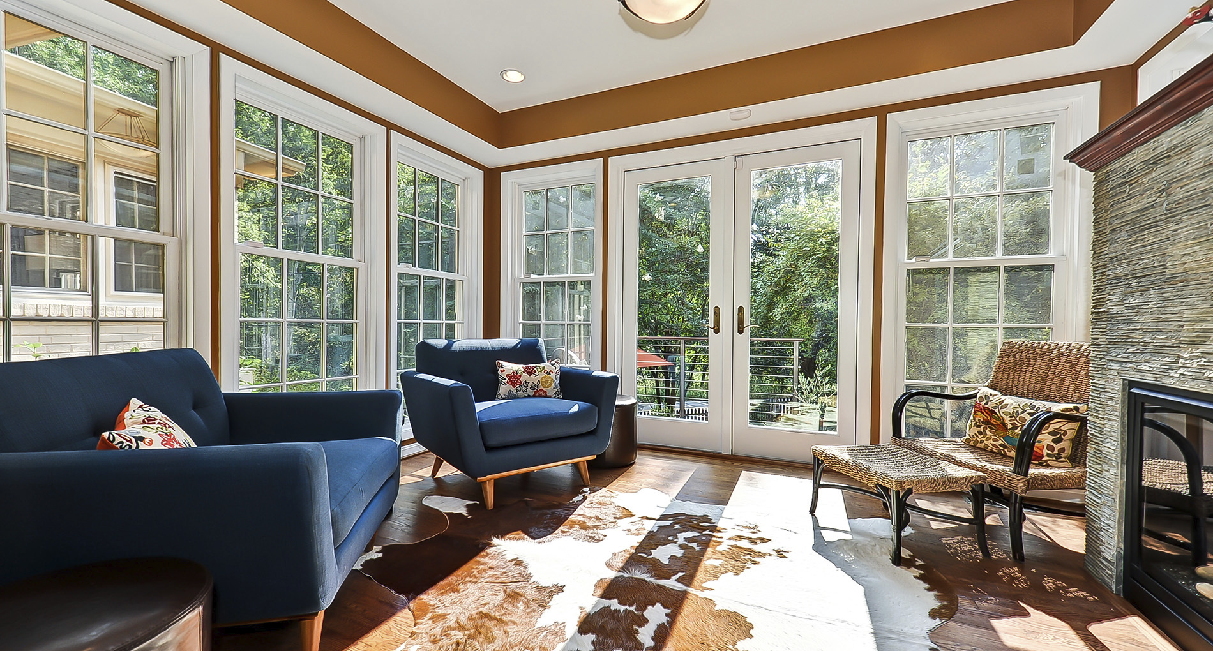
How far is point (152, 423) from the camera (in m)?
1.545
